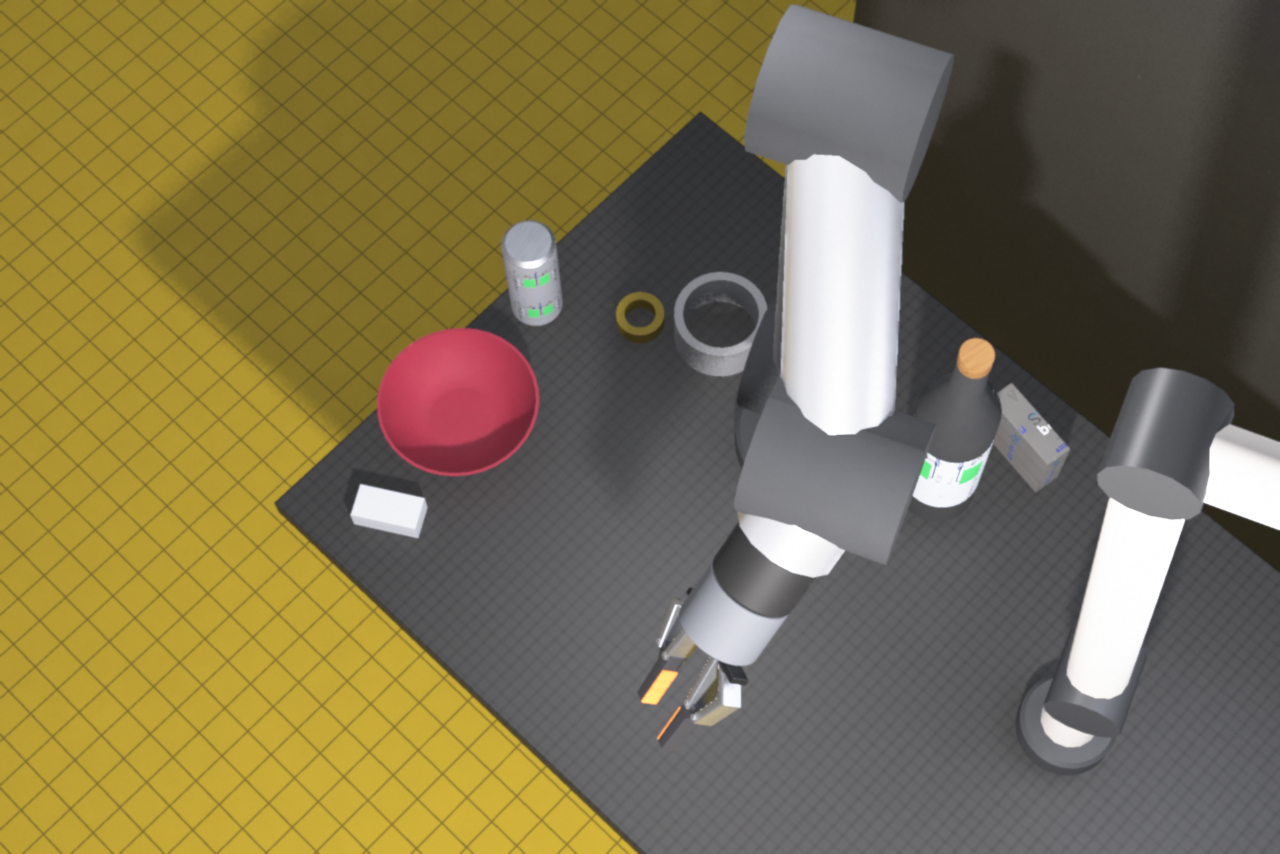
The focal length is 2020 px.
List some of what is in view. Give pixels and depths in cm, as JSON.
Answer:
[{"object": "bottle", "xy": [957, 433], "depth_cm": 179.3}, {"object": "can", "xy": [532, 272], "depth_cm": 195.6}]

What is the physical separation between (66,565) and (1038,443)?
54.34 inches

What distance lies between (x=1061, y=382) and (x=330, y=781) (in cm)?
107.5

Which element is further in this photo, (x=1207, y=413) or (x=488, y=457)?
(x=488, y=457)

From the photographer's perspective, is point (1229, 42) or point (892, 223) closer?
point (892, 223)

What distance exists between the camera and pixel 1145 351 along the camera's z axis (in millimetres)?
2421

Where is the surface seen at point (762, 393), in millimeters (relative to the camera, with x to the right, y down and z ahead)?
(111, -30, 1823)

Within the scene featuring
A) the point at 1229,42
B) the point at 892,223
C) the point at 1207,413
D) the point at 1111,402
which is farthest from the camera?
the point at 1111,402

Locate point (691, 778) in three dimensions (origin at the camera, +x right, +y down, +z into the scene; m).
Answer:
(0.048, 0.327, 1.878)

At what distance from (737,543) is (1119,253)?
3.279 ft

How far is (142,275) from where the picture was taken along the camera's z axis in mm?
2854

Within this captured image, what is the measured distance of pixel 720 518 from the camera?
6.497 feet

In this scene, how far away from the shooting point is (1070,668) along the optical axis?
170.1 centimetres

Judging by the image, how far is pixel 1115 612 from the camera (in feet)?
5.00

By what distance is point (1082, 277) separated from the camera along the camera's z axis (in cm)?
240.6

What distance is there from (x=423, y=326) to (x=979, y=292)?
0.77 metres

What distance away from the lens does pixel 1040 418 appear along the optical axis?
1.94 meters

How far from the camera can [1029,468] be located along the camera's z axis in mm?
1963
